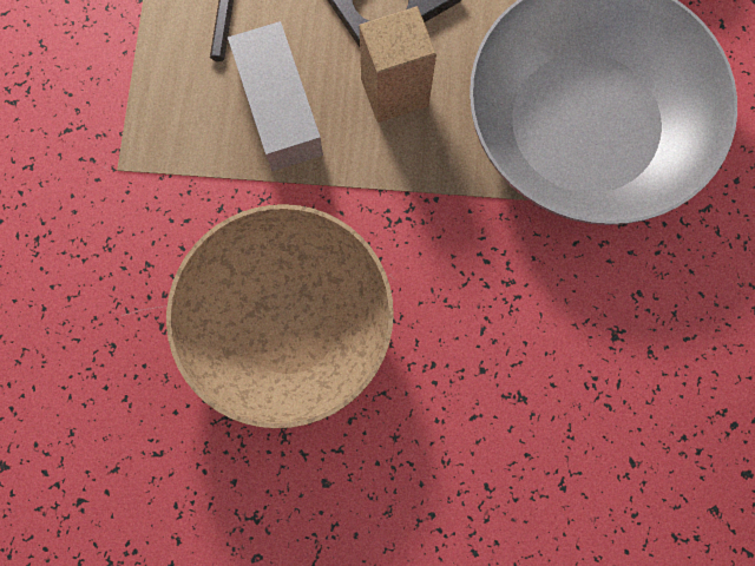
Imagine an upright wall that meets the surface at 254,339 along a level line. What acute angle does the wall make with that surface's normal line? 0°.
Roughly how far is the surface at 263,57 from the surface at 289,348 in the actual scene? 170 millimetres.
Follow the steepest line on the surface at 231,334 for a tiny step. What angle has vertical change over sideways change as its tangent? 34°.
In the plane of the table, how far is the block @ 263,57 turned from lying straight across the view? 71°.
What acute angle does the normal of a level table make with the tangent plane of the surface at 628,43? 50°.
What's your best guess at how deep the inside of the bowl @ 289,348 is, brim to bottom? 45 millimetres.
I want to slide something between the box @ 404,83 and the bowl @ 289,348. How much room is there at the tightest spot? 77 millimetres.
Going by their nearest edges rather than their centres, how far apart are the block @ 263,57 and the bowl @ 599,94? 87 millimetres.
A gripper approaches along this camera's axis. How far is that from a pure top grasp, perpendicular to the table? 12°.
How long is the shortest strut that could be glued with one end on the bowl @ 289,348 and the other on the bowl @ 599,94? 84 millimetres.
